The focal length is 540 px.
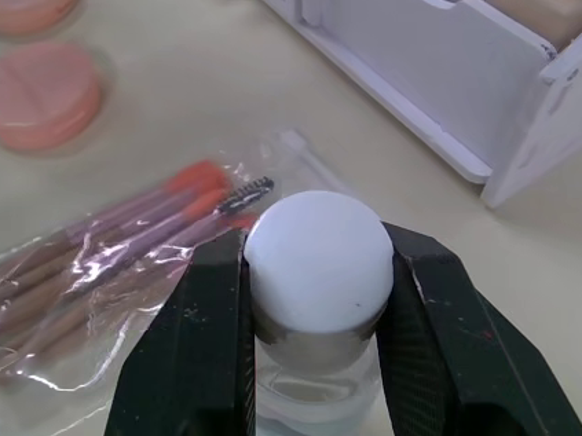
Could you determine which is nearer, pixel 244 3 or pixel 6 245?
pixel 6 245

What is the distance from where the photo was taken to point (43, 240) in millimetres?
197

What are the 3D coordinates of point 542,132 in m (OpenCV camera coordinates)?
(0.080, -0.027, 0.173)

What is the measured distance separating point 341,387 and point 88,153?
16.7 cm

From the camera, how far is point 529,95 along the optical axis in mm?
158

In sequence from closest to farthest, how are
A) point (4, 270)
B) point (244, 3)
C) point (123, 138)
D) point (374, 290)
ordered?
point (374, 290) → point (4, 270) → point (123, 138) → point (244, 3)

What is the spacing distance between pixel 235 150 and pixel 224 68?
0.050 metres

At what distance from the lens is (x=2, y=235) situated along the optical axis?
19.9 cm

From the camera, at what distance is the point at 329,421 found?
0.103m

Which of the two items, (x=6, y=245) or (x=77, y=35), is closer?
(x=6, y=245)

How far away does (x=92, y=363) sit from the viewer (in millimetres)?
172

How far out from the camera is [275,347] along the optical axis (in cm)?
8.3

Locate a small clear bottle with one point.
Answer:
(313,413)

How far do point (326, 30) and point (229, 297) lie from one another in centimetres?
19.0

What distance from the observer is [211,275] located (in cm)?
7.6

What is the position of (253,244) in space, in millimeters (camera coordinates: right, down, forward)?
(-6, 4, 83)

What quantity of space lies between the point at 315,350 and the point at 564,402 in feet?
0.105

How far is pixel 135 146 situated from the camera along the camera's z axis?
0.222 m
